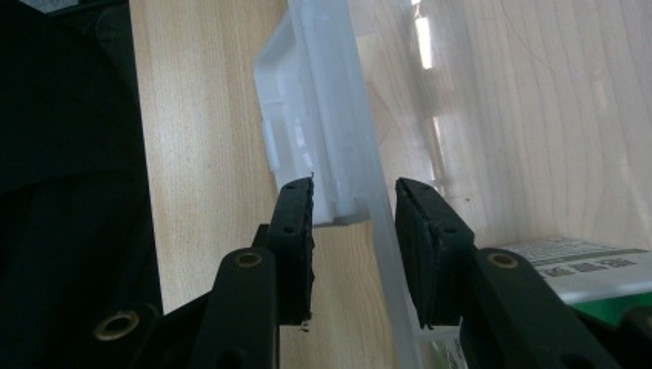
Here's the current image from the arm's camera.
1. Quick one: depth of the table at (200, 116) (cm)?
18.5 centimeters
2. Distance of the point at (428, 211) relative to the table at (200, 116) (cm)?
14.9 centimeters
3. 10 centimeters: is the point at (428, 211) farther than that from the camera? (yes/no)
no
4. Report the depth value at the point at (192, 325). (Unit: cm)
6.3 centimeters
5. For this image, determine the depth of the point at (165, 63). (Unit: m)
0.189 meters
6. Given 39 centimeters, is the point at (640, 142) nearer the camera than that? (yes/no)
yes
